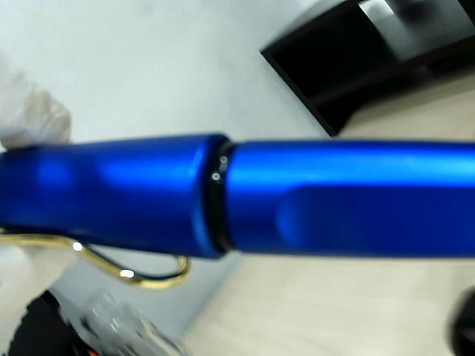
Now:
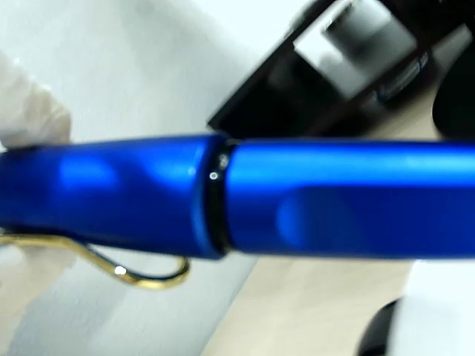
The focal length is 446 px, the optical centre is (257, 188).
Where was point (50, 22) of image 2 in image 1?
out of view
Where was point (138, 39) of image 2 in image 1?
out of view
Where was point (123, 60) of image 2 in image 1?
out of view
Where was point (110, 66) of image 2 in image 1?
out of view
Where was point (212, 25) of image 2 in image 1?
out of view
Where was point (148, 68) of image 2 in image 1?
out of view
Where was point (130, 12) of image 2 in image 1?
out of view
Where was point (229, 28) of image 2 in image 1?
out of view
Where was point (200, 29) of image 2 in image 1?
out of view
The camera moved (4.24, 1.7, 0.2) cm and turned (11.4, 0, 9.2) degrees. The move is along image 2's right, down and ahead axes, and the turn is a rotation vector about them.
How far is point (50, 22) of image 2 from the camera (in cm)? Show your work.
In image 1: out of view, so can't triangulate
Depth by eye ≈ 42.0 cm
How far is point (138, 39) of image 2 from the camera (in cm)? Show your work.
In image 1: out of view, so can't triangulate
Depth by eye ≈ 46.4 cm
